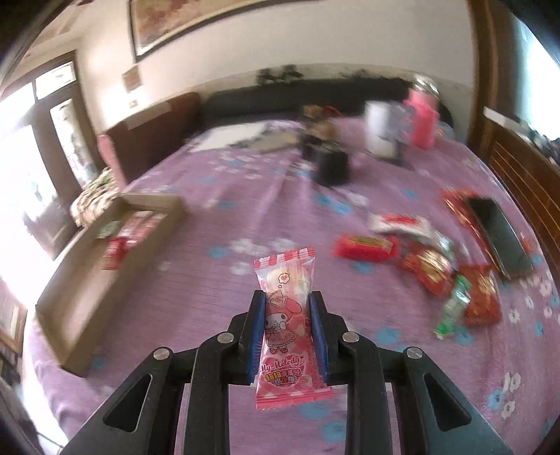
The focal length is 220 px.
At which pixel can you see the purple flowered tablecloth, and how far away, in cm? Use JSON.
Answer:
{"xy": [245, 210], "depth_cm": 29.8}

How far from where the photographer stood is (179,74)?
1391mm

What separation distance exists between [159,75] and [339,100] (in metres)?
1.801

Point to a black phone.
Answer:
(500,238)

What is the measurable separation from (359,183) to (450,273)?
194mm

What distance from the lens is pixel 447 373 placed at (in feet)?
0.381

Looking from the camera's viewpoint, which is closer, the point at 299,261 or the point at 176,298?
the point at 299,261

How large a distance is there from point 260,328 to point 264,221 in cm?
19.8

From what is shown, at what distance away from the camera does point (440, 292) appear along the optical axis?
6.41 inches

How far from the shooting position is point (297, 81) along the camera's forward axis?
1.214 meters

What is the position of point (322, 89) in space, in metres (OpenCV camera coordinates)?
(0.247, -1.013, 1.171)

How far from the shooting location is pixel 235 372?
6.2cm

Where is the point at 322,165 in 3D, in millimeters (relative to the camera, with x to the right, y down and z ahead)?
(54, -110, 300)

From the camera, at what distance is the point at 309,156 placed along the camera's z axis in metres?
0.387

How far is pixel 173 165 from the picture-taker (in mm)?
482

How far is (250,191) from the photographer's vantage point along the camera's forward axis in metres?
0.331

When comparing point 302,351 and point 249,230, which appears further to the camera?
point 249,230

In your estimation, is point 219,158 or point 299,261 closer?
point 299,261

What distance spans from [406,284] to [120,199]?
19.47 inches
